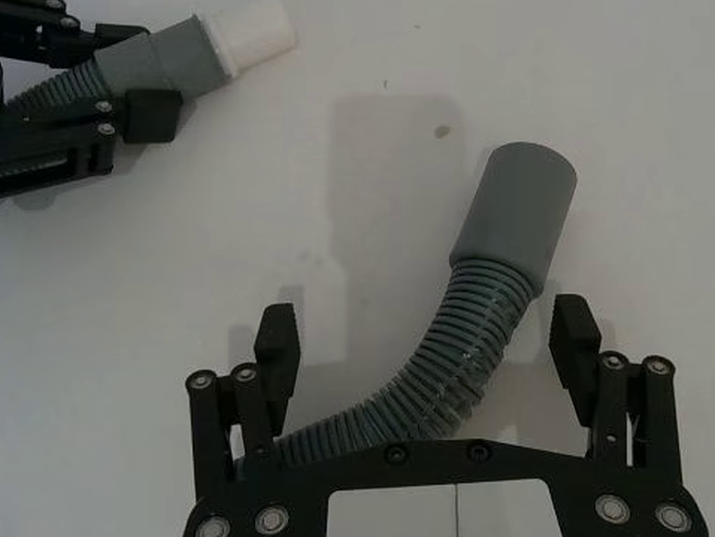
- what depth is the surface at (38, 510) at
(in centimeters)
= 18.4
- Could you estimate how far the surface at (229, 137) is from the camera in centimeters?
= 21.7
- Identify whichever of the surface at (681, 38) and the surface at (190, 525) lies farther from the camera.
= surface at (681, 38)
